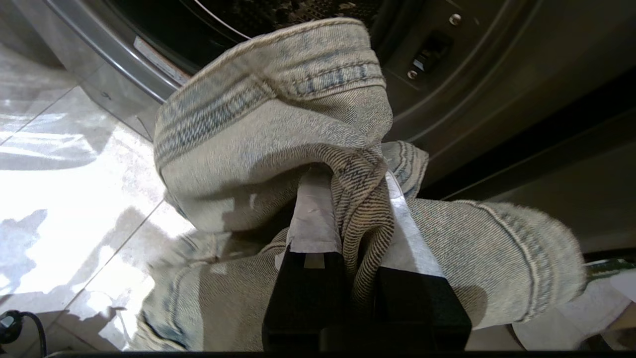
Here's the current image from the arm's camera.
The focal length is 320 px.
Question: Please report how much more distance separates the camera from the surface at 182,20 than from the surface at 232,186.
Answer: approximately 31.2cm

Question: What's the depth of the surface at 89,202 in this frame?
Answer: approximately 69.5cm

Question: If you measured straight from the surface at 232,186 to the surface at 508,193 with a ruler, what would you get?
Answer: approximately 25.4cm

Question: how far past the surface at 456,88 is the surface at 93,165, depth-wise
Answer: approximately 48.1cm

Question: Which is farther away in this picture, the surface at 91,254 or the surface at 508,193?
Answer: the surface at 91,254

